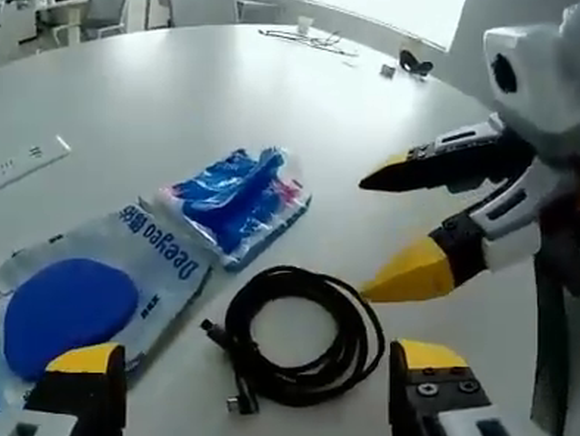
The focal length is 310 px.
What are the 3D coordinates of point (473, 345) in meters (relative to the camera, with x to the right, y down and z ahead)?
(0.175, 0.118, 0.237)

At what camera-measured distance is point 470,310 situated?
26.8cm

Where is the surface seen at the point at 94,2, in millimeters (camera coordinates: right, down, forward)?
(-1512, -1744, 1666)

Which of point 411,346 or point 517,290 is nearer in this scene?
point 411,346

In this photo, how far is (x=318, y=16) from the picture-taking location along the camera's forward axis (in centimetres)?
191.9

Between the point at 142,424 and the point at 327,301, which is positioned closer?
the point at 142,424

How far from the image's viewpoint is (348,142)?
46.4 centimetres

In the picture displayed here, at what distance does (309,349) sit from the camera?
8.13 inches

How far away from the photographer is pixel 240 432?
15.2cm

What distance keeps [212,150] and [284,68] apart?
0.461 meters

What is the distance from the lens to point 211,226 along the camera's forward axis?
24.6 cm

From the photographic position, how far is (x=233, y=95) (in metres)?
0.499

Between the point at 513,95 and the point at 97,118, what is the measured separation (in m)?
0.460

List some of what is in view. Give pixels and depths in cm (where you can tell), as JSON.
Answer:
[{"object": "white round table", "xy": [220, 81], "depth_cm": 54.1}, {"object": "blue plastic-wrapped pack", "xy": [242, 196], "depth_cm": 27.3}, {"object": "coiled black cable", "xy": [298, 340]}]

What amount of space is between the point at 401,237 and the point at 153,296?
252 mm

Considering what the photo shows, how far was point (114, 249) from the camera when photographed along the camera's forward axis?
0.682 feet

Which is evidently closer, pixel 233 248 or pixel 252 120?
pixel 233 248

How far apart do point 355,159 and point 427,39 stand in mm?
1832
